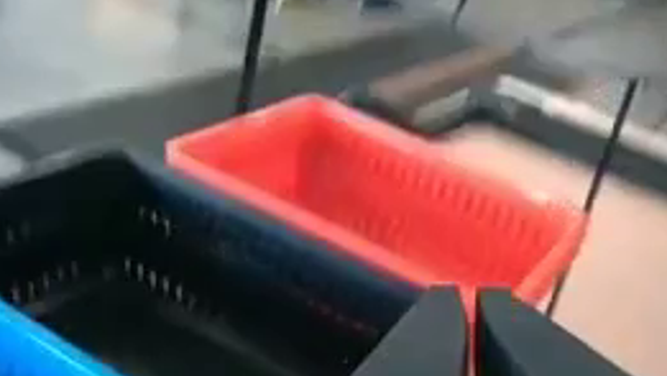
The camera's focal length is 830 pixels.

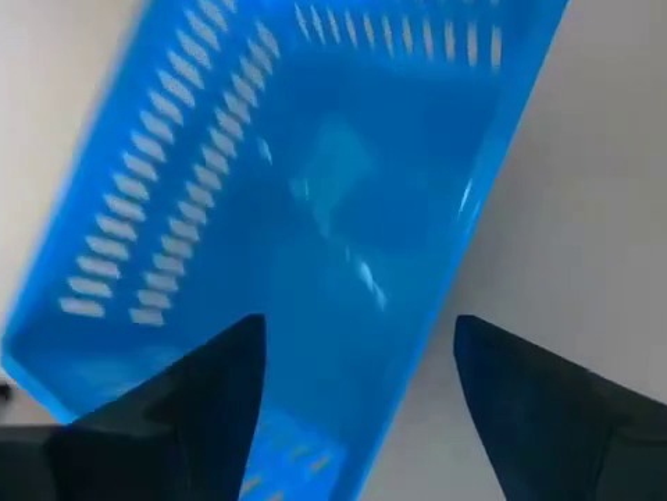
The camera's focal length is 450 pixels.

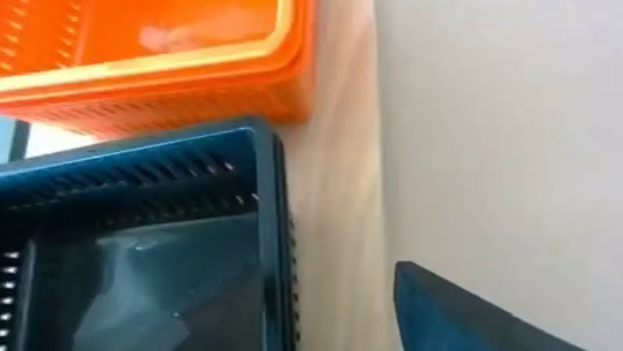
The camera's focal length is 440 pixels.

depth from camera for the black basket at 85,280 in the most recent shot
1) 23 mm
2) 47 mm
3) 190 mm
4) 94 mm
3
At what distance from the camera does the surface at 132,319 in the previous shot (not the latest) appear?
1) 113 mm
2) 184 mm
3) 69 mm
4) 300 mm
2
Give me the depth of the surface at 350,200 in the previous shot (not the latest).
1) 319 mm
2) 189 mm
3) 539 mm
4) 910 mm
2
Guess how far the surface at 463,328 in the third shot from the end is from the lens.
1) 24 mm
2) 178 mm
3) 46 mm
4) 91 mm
4
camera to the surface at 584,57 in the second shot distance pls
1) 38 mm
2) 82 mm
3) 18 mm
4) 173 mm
4
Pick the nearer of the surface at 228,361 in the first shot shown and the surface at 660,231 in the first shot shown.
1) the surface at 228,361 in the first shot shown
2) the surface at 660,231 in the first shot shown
1
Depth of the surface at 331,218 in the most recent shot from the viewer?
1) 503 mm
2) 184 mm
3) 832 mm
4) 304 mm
2
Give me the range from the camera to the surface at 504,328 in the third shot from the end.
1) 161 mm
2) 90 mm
2
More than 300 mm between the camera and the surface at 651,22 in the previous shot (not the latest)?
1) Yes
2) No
2
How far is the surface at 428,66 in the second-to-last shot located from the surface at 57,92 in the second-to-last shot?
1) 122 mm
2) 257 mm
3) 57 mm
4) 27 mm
2
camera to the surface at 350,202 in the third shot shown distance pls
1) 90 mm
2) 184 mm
2
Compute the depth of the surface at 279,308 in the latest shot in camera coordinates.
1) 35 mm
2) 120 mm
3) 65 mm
2
